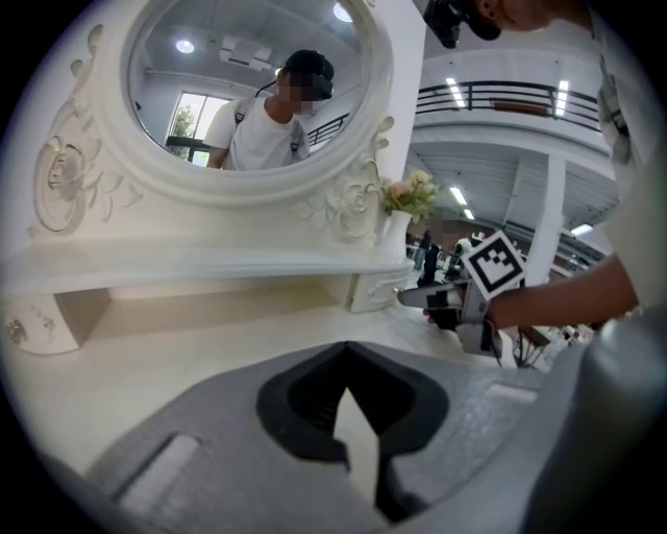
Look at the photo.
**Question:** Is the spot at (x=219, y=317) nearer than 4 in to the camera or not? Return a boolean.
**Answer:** false

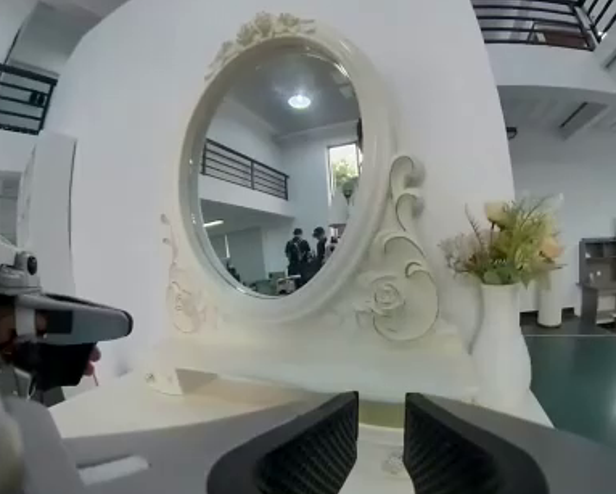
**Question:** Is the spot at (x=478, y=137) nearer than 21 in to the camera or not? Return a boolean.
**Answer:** true

